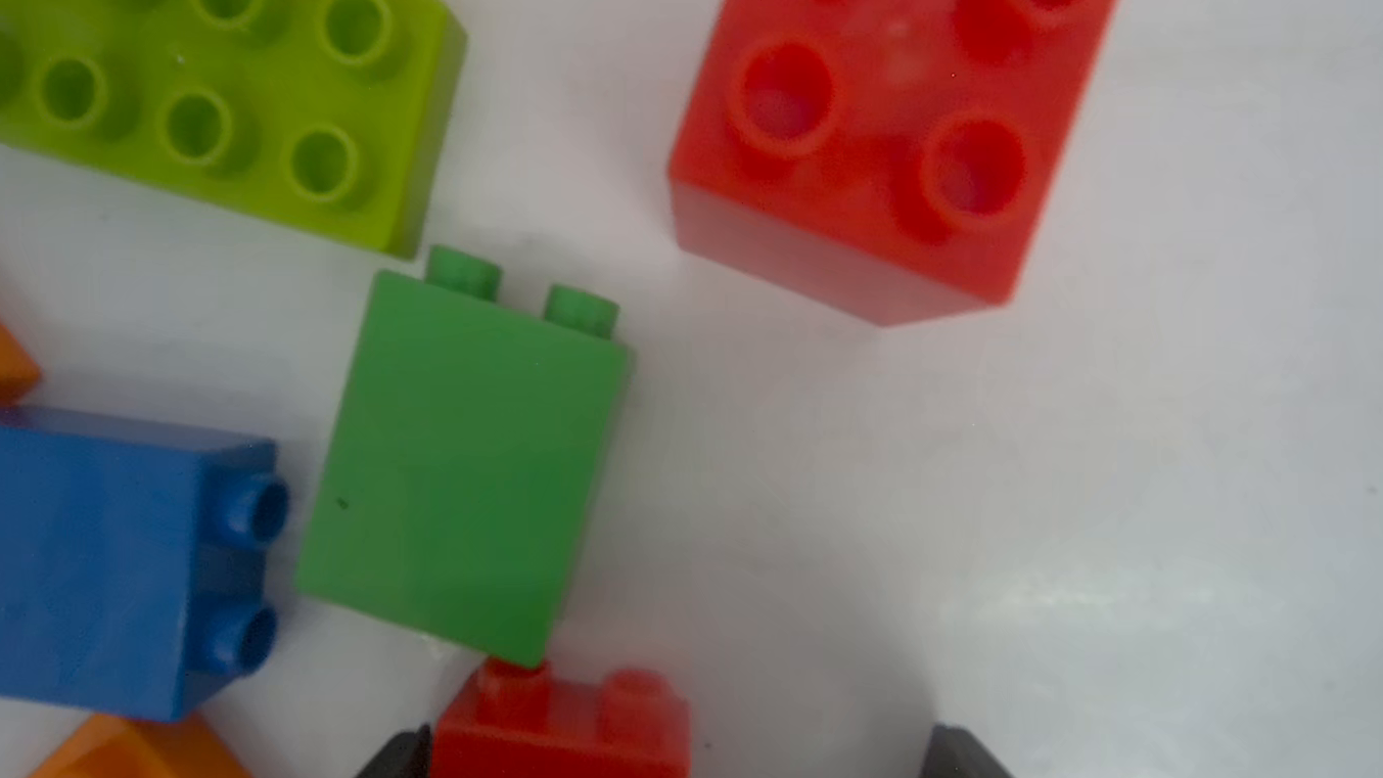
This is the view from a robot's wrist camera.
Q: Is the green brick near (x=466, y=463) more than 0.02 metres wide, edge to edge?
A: Yes
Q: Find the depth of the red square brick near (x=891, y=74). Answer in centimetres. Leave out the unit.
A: 5.8
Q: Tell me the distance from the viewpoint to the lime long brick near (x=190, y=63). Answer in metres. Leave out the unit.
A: 0.087
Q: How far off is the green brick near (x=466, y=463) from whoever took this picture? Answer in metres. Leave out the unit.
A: 0.082
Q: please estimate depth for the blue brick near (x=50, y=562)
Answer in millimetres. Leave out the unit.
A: 82
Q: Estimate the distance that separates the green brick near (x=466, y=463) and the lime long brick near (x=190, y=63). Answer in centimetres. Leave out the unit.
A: 5.9
